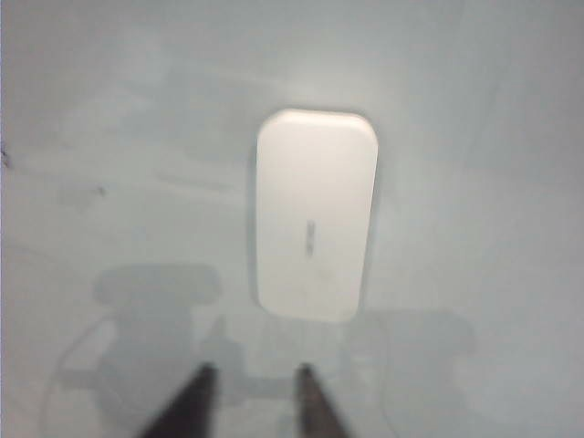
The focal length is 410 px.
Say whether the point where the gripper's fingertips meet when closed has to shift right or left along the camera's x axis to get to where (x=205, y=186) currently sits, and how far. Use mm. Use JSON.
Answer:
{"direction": "left", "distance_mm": 46}

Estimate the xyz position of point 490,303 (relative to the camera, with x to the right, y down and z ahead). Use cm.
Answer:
(11.8, 5.2, 25.5)

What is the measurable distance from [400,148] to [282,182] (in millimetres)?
66

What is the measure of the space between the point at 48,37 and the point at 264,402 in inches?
11.17

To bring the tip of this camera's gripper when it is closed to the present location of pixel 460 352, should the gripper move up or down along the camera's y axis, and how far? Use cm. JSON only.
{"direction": "down", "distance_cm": 5.2}

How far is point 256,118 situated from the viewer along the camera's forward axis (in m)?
0.227

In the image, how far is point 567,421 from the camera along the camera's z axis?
0.291m

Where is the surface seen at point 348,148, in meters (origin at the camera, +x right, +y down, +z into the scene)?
(0.026, -0.036, 0.214)

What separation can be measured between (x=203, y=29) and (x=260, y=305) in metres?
0.172

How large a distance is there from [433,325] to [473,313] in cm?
2.5

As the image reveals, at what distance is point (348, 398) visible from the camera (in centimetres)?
31.0

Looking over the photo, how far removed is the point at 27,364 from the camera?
341 mm

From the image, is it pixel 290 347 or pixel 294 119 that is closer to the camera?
pixel 294 119

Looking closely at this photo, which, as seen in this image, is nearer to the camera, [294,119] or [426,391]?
[294,119]

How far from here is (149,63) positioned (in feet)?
0.732

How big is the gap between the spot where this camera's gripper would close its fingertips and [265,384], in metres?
0.238

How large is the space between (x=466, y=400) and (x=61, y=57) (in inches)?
13.24

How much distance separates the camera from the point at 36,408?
367mm

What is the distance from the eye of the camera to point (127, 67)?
8.88 inches

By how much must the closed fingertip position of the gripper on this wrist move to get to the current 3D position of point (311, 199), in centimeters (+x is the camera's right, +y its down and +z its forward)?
(1.7, -4.7, 13.4)

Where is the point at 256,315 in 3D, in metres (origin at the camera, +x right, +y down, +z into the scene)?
(-0.028, 0.067, 0.286)

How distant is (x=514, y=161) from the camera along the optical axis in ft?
0.716

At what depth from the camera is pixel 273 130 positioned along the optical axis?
0.710ft
